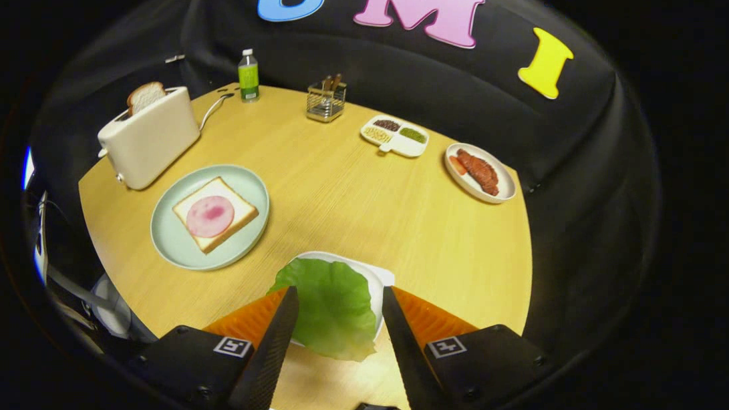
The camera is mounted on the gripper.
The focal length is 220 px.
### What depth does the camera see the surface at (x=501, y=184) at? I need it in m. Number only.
0.463

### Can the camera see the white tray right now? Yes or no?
yes

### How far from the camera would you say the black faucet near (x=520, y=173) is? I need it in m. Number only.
not in the image

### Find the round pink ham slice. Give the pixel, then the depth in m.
(x=209, y=216), 0.265 meters

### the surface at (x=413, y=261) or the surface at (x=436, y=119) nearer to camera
surface at (x=413, y=261)

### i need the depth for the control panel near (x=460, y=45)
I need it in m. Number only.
no control panel in view

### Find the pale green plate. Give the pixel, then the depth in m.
(x=173, y=248), 0.224 meters

